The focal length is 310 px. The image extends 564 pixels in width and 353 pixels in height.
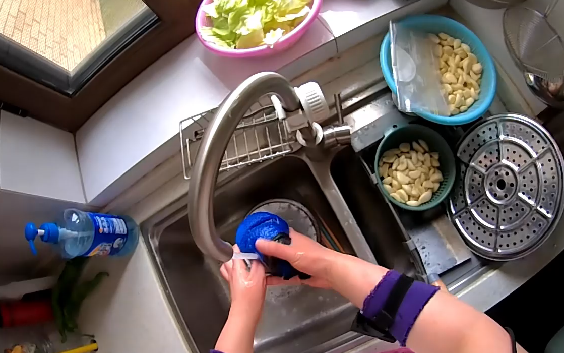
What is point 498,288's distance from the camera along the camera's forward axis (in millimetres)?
441

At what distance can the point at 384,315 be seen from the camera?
35.4cm

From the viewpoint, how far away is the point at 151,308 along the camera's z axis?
607mm

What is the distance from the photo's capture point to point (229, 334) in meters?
0.400

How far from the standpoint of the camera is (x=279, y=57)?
52.6cm

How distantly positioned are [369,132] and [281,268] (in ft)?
1.033

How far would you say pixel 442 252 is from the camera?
51.7 cm

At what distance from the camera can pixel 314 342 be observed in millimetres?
616

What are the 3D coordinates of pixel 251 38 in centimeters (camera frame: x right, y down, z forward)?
(-4.7, -22.7, 47.1)

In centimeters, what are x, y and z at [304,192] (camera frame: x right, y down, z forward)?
(5.8, 4.1, 78.8)

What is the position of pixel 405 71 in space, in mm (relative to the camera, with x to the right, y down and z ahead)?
(218, -189, 500)

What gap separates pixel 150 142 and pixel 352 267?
1.415ft

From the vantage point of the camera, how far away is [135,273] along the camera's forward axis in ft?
2.075

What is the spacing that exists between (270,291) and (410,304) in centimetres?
49.2

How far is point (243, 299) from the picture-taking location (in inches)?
16.98

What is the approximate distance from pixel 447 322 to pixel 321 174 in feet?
1.203

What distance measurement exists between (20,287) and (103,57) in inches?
25.90
